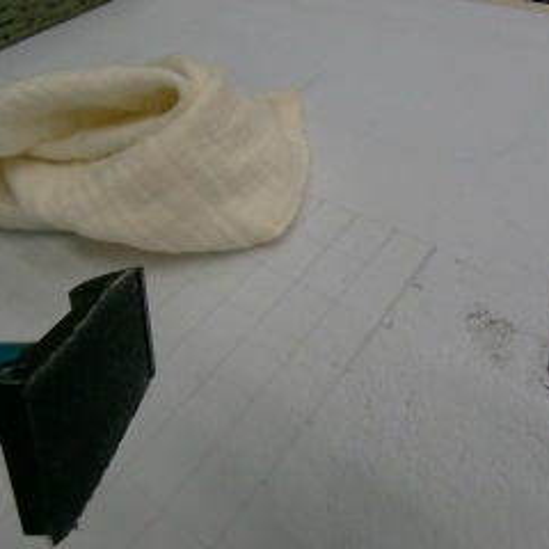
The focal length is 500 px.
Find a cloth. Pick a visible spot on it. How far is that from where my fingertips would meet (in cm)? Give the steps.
Where the fingertips would meet: pixel (338, 303), depth ≈ 11.2 cm
Cloth: pixel (147, 147), depth ≈ 20.0 cm
Ahead = object depth - fingertip depth = 20.0 - 11.2 = 8.8 cm
Right of the fingertips ≈ -7.0 cm
Down from the fingertips ≈ -5.7 cm
Straight-line distance = √(ahead² + right² + down²) = √(8.8² + (-7.0)² + (-5.7)²) = 12.6 cm
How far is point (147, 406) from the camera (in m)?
0.174
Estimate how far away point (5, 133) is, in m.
0.216
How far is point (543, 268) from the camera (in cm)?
20.2
